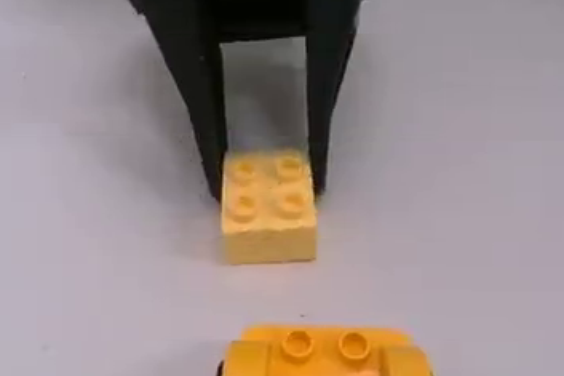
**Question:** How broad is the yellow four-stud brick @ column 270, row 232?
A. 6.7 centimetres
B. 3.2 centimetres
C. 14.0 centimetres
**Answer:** B. 3.2 centimetres

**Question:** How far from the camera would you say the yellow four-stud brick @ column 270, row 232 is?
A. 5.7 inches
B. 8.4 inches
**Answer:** B. 8.4 inches

